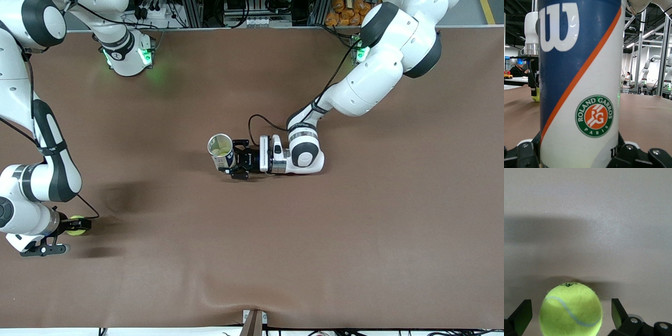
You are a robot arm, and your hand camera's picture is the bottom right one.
Prompt: how much distance between gripper fingers and the yellow-green felt tennis ball near 570,308
Response: 4.1 cm.

